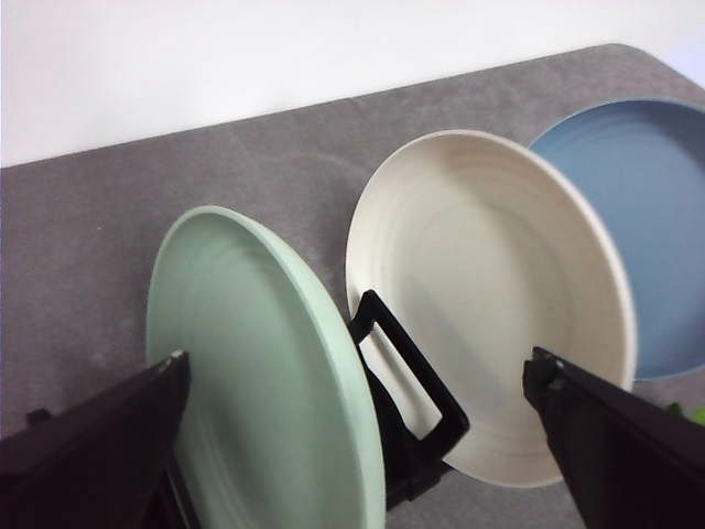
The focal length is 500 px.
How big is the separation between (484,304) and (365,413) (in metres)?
0.160

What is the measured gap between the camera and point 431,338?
0.340 metres

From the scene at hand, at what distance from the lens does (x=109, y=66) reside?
0.454 meters

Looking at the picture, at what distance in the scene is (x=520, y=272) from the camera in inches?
10.87

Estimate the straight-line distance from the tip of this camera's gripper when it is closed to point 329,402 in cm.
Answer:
5.2

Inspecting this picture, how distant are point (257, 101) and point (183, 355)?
493mm

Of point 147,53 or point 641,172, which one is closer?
point 641,172

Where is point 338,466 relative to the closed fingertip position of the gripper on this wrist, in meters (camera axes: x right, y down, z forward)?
(-0.008, 0.045, 0.046)

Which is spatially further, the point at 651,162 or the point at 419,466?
the point at 651,162

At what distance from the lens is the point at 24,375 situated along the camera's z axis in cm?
34.8

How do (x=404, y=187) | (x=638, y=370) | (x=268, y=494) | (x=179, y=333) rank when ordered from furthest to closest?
1. (x=638, y=370)
2. (x=404, y=187)
3. (x=179, y=333)
4. (x=268, y=494)

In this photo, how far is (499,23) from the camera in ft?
2.206

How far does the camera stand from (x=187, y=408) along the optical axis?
289 millimetres

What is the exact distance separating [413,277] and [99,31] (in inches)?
13.48

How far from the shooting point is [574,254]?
0.234 meters

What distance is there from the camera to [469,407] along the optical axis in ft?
1.039

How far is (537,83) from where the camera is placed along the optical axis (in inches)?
28.46

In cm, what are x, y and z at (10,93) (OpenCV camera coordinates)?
(-29.7, -14.6, 42.4)

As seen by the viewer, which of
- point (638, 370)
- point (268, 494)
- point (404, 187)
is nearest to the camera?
point (268, 494)

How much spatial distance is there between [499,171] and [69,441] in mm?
225

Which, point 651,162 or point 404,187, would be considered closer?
point 404,187

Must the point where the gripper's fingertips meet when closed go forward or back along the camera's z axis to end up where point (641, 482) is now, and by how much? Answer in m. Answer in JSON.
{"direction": "back", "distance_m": 0.043}

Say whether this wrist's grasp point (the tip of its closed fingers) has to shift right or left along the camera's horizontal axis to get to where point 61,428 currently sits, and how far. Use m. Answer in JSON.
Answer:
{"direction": "left", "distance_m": 0.054}

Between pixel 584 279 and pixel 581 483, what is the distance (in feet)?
0.463

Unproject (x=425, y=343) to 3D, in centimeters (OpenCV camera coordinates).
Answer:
(4.5, 5.4, 34.4)

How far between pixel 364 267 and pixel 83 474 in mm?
280

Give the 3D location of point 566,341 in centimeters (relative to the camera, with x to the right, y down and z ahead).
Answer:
(10.3, 3.8, 25.1)
